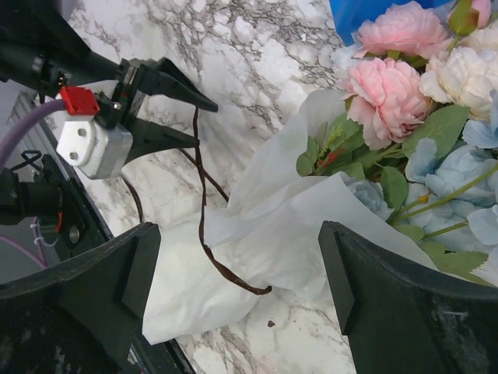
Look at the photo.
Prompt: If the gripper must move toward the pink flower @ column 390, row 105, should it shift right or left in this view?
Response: Right

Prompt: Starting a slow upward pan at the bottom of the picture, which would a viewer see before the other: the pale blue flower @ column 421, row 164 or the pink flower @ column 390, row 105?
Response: The pale blue flower

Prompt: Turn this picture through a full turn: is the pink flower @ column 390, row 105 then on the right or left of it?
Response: Right

